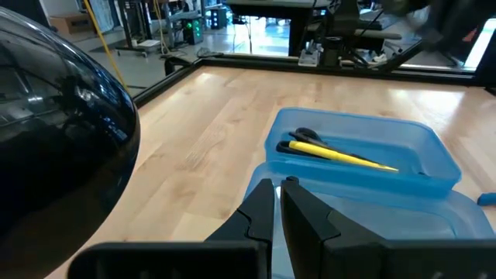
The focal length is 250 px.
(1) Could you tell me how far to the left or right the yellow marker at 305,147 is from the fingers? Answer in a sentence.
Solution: The lateral shift required before the jaws line up with the yellow marker at 305,147 is 64 millimetres to the right.
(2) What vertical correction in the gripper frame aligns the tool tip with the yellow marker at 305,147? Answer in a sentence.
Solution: The TCP, moving up or down in the gripper frame to center on the yellow marker at 305,147, needs to go 67 millimetres down.
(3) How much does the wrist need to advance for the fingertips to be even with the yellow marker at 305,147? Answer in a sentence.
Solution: Along where the gripper points, the separation between its tips and the yellow marker at 305,147 is 219 millimetres.
